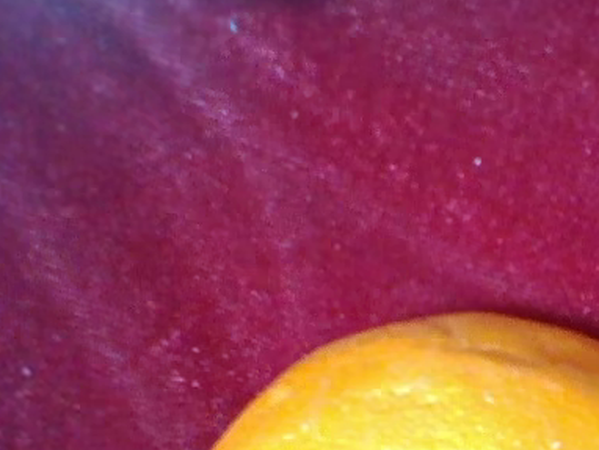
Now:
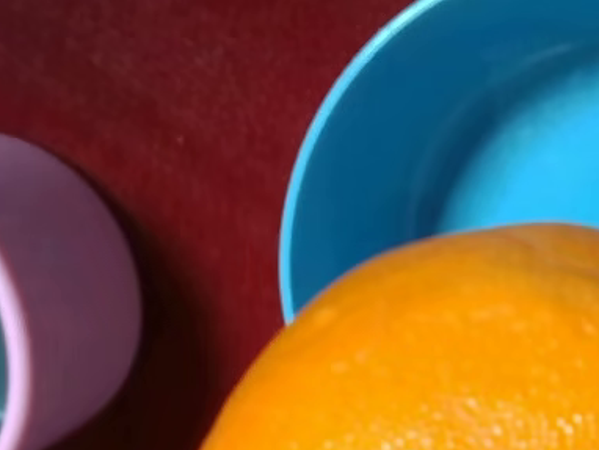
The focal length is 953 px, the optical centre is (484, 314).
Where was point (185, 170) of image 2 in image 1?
out of view
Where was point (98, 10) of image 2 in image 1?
out of view
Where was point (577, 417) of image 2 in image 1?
moved
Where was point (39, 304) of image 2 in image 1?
out of view
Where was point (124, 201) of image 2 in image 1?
out of view
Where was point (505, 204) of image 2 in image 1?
out of view
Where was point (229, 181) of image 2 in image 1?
out of view
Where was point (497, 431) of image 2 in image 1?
moved
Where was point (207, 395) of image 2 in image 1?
out of view
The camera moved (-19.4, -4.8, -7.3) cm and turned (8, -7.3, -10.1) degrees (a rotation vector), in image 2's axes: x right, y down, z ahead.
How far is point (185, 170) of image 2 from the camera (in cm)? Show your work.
Same point in image 1: out of view, so can't triangulate
Depth ≈ 23.6 cm
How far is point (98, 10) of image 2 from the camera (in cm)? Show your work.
Same point in image 1: out of view, so can't triangulate
Depth ≈ 23.1 cm
